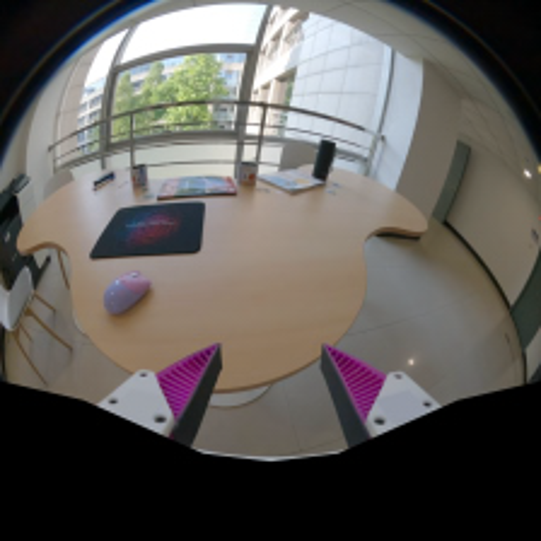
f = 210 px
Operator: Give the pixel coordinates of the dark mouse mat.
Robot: column 150, row 230
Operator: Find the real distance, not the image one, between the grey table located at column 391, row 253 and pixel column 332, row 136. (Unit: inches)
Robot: not in the image
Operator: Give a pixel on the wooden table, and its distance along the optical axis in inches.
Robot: column 254, row 266, 16.9 in
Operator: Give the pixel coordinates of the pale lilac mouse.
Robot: column 126, row 293
